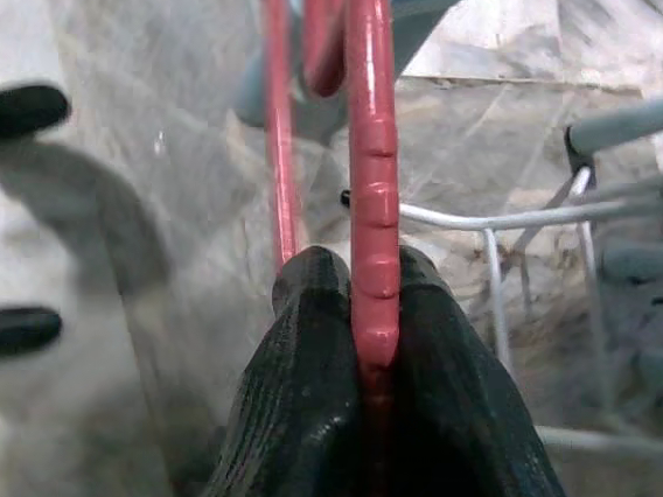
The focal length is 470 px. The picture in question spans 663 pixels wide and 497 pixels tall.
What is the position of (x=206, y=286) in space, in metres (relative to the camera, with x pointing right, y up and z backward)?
(-0.192, -0.058, -0.715)

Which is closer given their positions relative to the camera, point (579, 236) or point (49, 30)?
point (49, 30)

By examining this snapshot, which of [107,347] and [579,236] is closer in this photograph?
[107,347]

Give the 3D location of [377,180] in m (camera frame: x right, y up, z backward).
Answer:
(0.006, 0.009, -0.065)

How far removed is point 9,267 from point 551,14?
1.128m

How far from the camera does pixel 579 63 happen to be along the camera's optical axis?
1036mm

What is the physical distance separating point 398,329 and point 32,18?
31.60 inches

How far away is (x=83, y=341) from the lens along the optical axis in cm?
64.6

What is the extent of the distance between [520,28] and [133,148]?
32.15 inches

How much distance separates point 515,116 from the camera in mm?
964

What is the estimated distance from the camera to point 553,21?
40.14 inches

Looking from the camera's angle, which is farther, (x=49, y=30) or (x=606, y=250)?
(x=606, y=250)

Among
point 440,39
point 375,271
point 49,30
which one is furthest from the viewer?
point 440,39

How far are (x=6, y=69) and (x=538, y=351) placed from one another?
1.016 m

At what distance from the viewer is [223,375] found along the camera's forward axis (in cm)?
72.0

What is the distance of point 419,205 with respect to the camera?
34.34 inches

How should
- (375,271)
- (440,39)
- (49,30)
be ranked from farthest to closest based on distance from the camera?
1. (440,39)
2. (49,30)
3. (375,271)

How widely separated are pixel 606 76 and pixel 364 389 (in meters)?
1.241

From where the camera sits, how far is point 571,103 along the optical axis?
1018 millimetres

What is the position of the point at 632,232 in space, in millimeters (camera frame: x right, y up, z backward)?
(666, 35, -1057)

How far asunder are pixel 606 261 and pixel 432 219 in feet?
1.609

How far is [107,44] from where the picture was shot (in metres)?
0.682

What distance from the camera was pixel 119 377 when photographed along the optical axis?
0.664 metres
